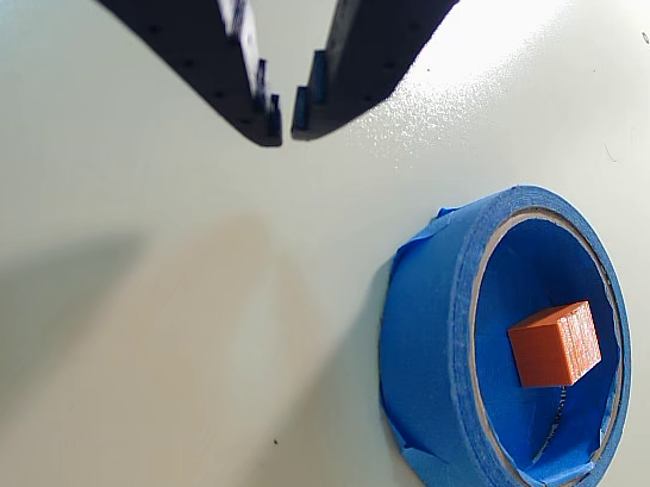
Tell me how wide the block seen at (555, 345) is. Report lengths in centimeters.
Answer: Around 1.5 centimeters across.
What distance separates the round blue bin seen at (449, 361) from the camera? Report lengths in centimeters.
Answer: Maybe 15.8 centimeters.
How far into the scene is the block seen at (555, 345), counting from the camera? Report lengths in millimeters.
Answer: I'd say 179 millimeters.
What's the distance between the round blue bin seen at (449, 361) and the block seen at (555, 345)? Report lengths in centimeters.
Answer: Roughly 3.0 centimeters.
